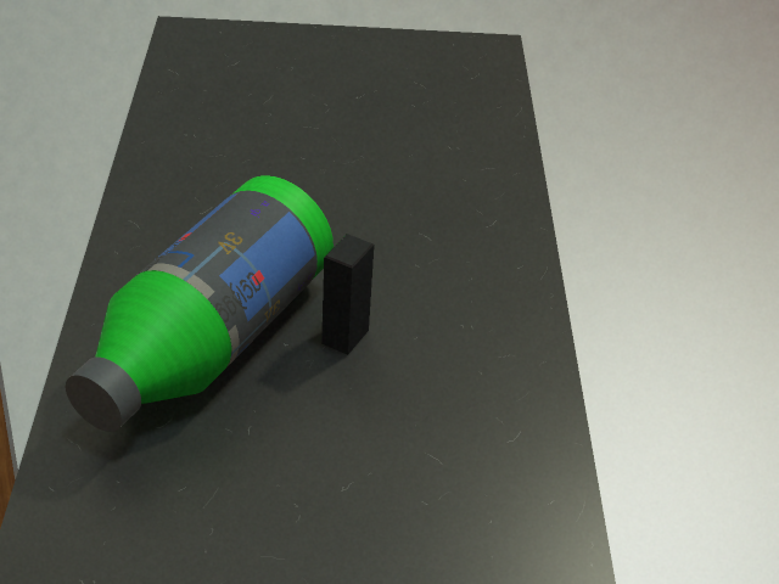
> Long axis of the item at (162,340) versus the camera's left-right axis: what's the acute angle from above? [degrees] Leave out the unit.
61
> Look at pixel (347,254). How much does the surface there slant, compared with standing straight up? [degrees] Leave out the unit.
90
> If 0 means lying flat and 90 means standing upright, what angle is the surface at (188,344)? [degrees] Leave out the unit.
61
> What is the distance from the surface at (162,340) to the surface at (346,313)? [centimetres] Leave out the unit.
9
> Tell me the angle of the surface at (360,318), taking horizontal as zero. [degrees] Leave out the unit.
90
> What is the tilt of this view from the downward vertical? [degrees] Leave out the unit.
49
